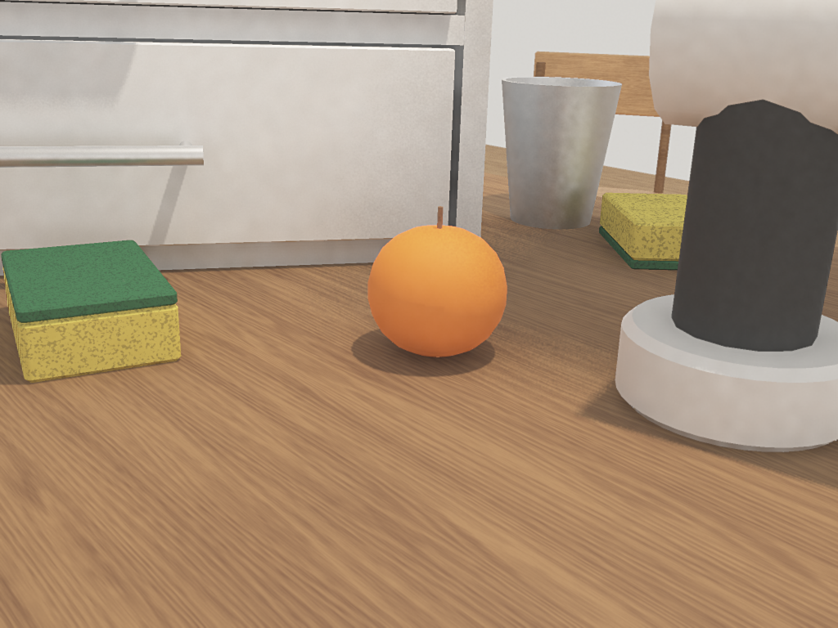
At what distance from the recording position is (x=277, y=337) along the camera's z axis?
438 mm

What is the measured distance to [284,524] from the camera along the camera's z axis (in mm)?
280

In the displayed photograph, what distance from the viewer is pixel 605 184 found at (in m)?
5.23

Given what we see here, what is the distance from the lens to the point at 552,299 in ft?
1.67

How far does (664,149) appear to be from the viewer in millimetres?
2557

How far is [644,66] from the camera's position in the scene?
251.4 centimetres

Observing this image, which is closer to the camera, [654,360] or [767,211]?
[767,211]

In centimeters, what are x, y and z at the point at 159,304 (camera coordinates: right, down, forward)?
(-11.7, -0.4, 39.1)

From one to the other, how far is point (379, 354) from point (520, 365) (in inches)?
2.66

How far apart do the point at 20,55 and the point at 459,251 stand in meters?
0.27

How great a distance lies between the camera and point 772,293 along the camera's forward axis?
33.3 cm

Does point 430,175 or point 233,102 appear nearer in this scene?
point 233,102

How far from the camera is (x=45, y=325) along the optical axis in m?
0.37

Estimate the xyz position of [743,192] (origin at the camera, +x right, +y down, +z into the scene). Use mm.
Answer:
(121, -45, 326)

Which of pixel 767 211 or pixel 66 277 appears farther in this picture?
pixel 66 277

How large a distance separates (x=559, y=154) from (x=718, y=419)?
354 mm

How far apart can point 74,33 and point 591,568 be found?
1.335 ft
